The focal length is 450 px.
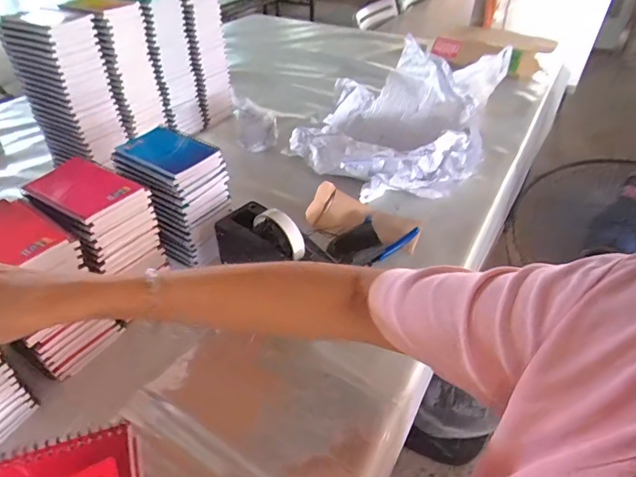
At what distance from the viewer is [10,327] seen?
309 millimetres

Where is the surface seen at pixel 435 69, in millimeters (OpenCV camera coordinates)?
(207, -298, 787)

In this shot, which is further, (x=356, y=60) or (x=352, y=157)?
(x=356, y=60)

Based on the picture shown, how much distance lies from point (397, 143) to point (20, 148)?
798 millimetres

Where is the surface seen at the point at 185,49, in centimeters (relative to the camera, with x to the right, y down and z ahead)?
(-25.9, -37.1, 87.7)

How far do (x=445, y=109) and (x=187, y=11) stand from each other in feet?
1.70

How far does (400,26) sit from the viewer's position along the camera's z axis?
2.06m

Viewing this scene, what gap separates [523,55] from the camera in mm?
1075

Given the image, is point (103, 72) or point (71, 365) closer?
point (71, 365)

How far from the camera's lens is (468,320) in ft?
0.96

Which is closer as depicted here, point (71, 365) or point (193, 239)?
point (71, 365)

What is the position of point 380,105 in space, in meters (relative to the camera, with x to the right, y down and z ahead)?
(0.120, -0.257, 0.862)

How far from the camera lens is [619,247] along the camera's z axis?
32.96 inches

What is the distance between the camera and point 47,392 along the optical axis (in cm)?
52.8

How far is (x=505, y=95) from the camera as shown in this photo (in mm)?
1098

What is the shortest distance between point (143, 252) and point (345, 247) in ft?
0.93

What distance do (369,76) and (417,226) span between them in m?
0.55

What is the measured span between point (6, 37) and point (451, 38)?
1.01 metres

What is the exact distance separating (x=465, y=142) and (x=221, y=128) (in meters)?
0.54

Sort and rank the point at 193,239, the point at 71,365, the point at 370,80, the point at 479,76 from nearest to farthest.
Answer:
the point at 71,365
the point at 193,239
the point at 479,76
the point at 370,80

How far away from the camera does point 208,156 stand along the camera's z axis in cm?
61.4

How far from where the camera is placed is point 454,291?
0.32 metres

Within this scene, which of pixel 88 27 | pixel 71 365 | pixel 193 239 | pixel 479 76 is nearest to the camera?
pixel 71 365
